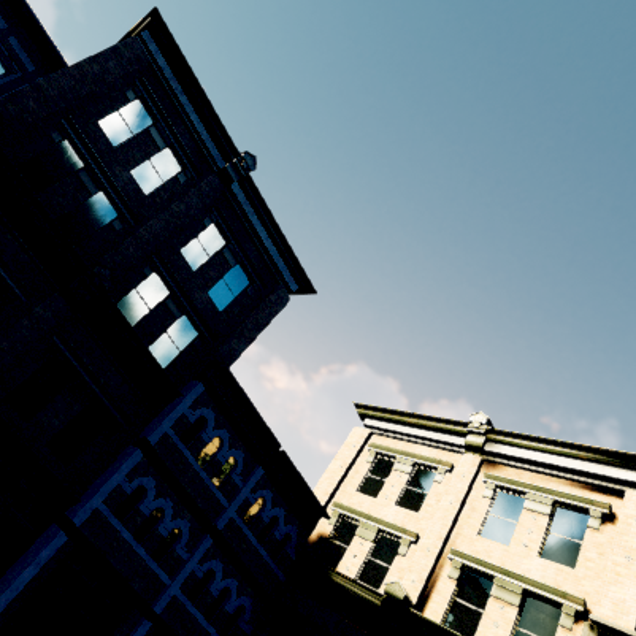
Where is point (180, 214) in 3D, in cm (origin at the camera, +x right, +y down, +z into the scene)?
(-476, -353, 1642)

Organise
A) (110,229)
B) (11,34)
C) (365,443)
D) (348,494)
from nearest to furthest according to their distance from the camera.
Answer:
(110,229)
(11,34)
(348,494)
(365,443)

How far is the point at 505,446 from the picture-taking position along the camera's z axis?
65.5ft

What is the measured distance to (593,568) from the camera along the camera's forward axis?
52.9 ft

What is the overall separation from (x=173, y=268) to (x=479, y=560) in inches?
519

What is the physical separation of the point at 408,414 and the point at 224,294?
968cm

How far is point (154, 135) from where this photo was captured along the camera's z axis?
1573cm

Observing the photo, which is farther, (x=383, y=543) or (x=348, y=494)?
(x=348, y=494)

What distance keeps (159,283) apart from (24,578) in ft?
29.0

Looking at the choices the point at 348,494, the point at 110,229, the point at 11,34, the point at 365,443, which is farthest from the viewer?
the point at 365,443

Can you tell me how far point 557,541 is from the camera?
56.4 ft

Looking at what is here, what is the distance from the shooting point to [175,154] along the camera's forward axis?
1648 centimetres

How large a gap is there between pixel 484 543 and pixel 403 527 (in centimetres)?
259

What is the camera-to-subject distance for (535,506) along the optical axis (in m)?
18.1

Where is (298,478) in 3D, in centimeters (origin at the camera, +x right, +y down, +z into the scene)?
(-91, 578, 1955)

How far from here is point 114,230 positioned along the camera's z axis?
14854 mm

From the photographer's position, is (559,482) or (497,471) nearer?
(559,482)

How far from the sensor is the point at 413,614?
1641 cm

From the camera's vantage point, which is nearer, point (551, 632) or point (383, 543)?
point (551, 632)

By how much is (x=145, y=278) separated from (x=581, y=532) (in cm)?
1525

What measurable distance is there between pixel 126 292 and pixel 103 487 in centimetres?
569

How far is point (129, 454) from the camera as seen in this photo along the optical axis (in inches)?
586

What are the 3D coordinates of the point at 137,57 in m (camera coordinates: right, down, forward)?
(-5.91, -8.48, 15.01)
